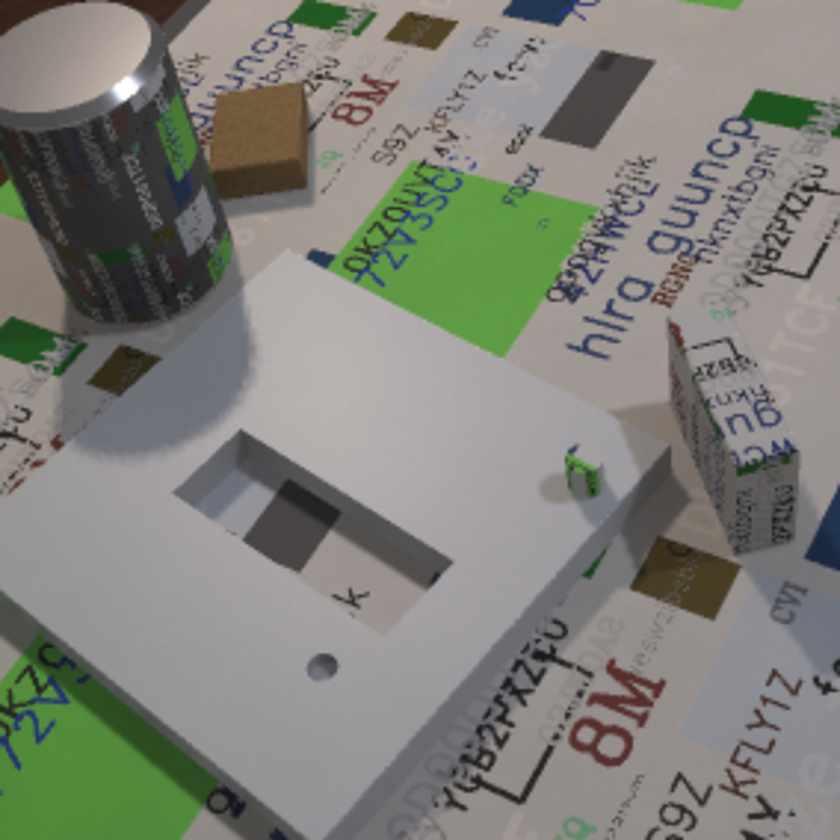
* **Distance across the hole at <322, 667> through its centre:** 10 mm
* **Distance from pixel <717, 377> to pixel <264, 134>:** 256 mm
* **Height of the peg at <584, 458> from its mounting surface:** 14 mm
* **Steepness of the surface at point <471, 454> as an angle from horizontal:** 0 degrees
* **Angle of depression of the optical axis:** 49 degrees
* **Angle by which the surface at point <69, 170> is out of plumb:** 0 degrees
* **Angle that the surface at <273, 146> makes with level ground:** 1 degree
